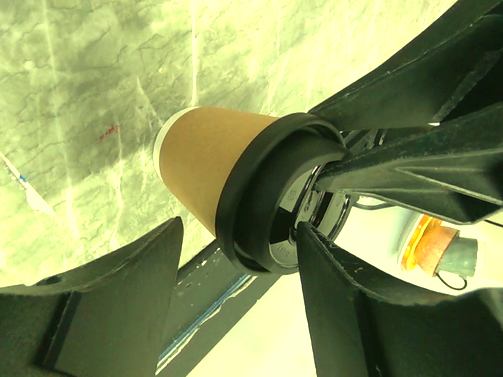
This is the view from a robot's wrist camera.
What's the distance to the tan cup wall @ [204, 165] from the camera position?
Looks like 0.148m.

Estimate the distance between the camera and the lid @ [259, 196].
The camera is 0.128m from the lid @ [259, 196].

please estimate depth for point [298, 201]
Approximately 0.139m.

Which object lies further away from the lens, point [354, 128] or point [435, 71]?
Point [354, 128], it's more distant.

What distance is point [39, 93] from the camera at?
Somewhere near 0.145m.

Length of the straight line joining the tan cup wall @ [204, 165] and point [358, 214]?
It's about 0.383m.

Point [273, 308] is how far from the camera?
Maybe 0.396m.

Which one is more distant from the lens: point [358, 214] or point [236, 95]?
Point [358, 214].

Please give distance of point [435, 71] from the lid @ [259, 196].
That's roughly 0.095m.

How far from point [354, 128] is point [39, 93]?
approx 0.159m

